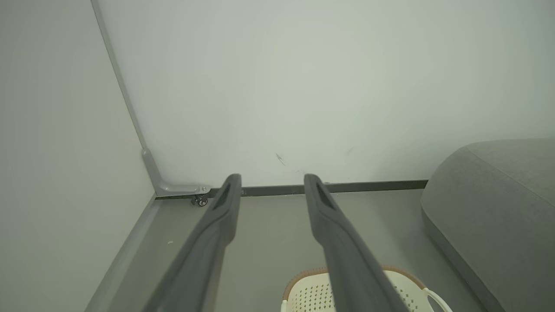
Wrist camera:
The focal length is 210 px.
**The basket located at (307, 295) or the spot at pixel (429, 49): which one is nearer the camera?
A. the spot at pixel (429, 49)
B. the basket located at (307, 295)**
B. the basket located at (307, 295)

